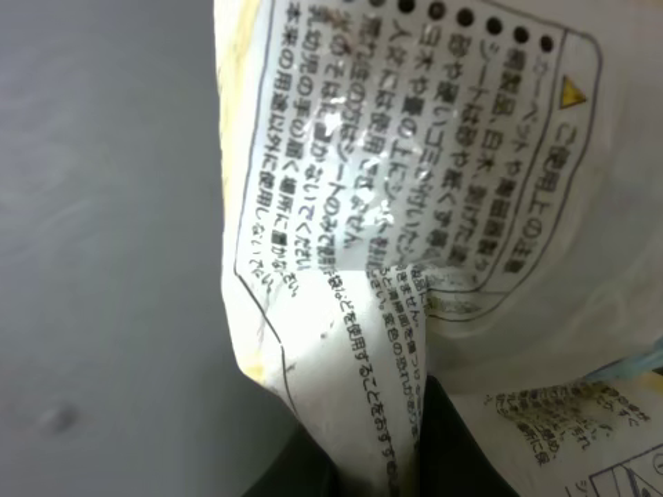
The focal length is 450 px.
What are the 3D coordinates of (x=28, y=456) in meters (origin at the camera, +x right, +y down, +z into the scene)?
(-0.061, 0.042, 0.094)

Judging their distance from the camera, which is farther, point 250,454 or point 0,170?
point 250,454

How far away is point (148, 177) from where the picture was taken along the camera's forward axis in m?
0.09

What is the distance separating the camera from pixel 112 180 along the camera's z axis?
86mm

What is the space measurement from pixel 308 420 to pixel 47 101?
0.07 m

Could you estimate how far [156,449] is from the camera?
3.92 inches

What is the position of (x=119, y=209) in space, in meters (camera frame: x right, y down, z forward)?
(-0.039, -0.007, 0.087)

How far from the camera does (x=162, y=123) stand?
85 mm

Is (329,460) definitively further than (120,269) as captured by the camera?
No

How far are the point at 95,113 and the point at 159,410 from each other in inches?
2.39

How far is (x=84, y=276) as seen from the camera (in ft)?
0.29

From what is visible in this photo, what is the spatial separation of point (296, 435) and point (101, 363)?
4.7 cm

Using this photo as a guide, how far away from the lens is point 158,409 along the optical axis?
0.321 feet

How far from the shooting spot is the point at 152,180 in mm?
87

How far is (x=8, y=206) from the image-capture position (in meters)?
0.08

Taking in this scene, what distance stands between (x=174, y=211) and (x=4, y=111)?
0.03 m

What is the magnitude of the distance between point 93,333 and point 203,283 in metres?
0.02

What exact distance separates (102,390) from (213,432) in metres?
0.03

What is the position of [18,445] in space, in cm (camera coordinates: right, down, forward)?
(-6.2, 3.9, 9.3)

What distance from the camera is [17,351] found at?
0.09 m
